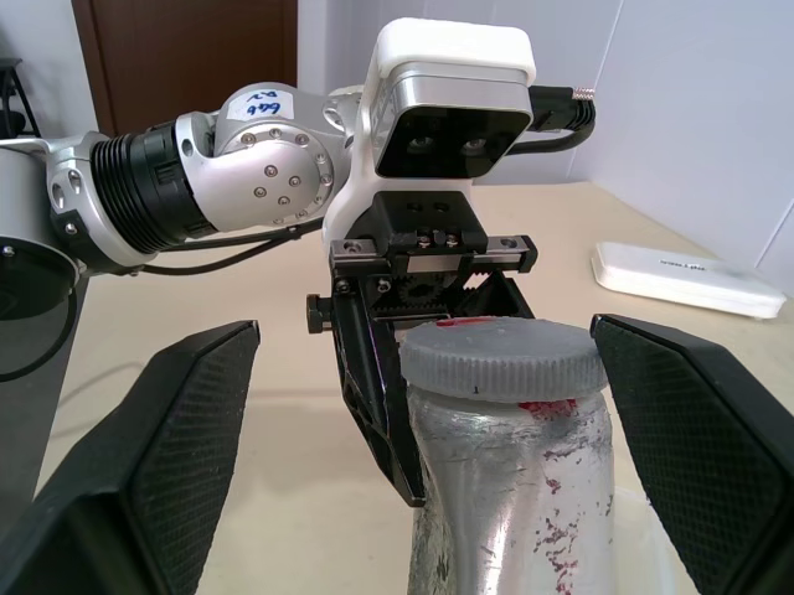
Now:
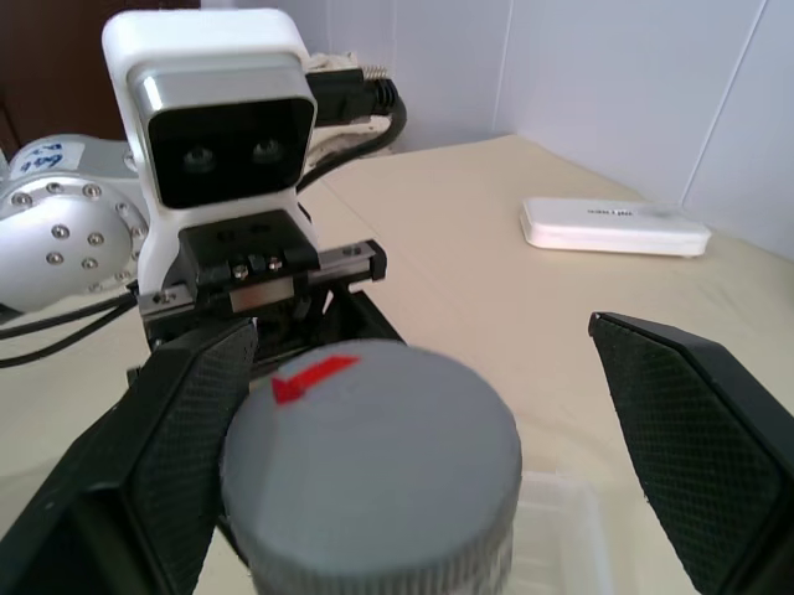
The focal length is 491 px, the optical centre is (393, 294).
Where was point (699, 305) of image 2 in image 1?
[767, 364]
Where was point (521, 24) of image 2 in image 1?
[612, 80]
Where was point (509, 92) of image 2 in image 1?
[590, 142]
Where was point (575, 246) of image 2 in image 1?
[645, 292]
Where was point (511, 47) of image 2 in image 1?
[599, 100]
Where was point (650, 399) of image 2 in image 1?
on the gripper
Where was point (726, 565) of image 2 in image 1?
on the gripper
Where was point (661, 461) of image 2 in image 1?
on the gripper
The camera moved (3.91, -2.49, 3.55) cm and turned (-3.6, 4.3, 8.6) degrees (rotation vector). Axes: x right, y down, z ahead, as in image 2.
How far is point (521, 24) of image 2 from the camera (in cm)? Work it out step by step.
Same point in image 1: (612, 80)
Lens distortion: small
With the camera's turn undone = (612, 80) rotated by (3.6, -4.3, -8.6) degrees = (539, 21)
Disparity in x = 539 - 521 = 18 px
Pixels from centre = 539 - 393 = 146 px
Depth = (focal length · move right - pixels from centre · move ahead) / disparity = (491 · 3.91 - 146 · 3.55) / 18 = (1919.81 - 518.3) / 18 = 1401.51 / 18 = 77.9 cm
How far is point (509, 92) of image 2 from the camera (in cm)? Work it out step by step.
Same point in image 1: (590, 142)
Lens distortion: small
With the camera's turn undone = (590, 142) rotated by (3.6, -4.3, -8.6) degrees = (526, 87)
Disparity in x = 526 - 509 = 17 px
Pixels from centre = 526 - 393 = 133 px
Depth = (focal length · move right - pixels from centre · move ahead) / disparity = (491 · 3.91 - 133 · 3.55) / 17 = (1919.81 - 472.15) / 17 = 1447.66 / 17 = 85.2 cm
